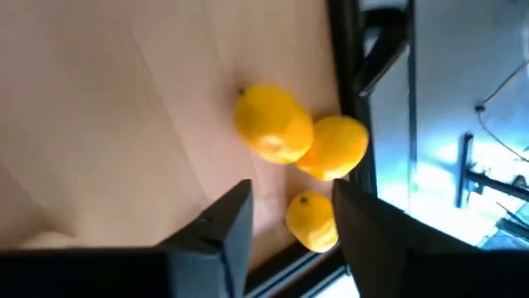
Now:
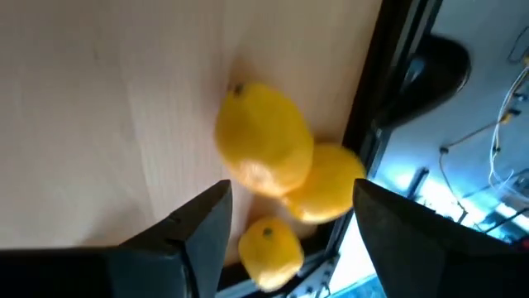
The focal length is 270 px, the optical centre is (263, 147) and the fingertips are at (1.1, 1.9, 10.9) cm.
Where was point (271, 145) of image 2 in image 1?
[276, 125]
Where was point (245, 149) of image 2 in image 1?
[258, 132]
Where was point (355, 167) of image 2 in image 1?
[351, 127]
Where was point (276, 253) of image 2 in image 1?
[316, 215]
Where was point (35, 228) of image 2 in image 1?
[127, 228]
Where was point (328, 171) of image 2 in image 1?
[329, 135]
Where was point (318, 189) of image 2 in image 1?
[327, 151]
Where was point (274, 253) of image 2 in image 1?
[314, 216]
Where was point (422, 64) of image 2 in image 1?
[378, 30]
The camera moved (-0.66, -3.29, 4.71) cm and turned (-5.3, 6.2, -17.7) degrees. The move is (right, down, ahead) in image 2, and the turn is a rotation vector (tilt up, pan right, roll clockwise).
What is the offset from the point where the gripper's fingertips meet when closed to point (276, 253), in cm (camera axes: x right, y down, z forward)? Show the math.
Same point in image 1: (316, 215)
Lens distortion: small
With the camera's turn undone = (316, 215) rotated by (5.3, -6.2, 17.7) degrees = (267, 197)
Parallax in y = 197 - 253 = -56 px
Pixels from centre = 197 - 147 = 50 px
Depth = (focal length * move down - pixels from centre * move ahead) / parallax = (270 * (-3.29) - 50 * 4.71) / (-56) = (-888.3 - 235.5) / (-56) = -1123.8 / (-56) = 20.1 cm
Right of the camera = (x - centre x) * depth / focal length = (276 - 263) * 20.1 / 270 = 1.0 cm
Down from the camera = (y - centre y) * depth / focal length = (253 - 147) * 20.1 / 270 = 7.9 cm
From the fingertips = (right, down, depth) - fingertips = (1.0, 7.9, 20.1) - (1.1, 1.9, 10.9) = (-0.1, 6.0, 9.2) cm
Between the fingers? no
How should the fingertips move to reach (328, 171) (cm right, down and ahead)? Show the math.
Same point in image 1: (329, 135)
Lens distortion: small
With the camera's turn undone = (329, 135) rotated by (5.3, -6.2, 17.7) degrees = (304, 127)
Parallax in y = 127 - 171 = -44 px
Pixels from centre = 127 - 147 = -20 px
Depth = (focal length * move down - pixels from centre * move ahead) / parallax = (270 * (-3.29) - (-20) * 4.71) / (-44) = (-888.3 - (-94.2)) / (-44) = -794.1 / (-44) = 18.0 cm
Right of the camera = (x - centre x) * depth / focal length = (328 - 263) * 18.0 / 270 = 4.3 cm
Down from the camera = (y - centre y) * depth / focal length = (171 - 147) * 18.0 / 270 = 1.6 cm
From the fingertips = (right, down, depth) - fingertips = (4.3, 1.6, 18.0) - (1.1, 1.9, 10.9) = (3.2, -0.3, 7.1) cm
Between the fingers? no
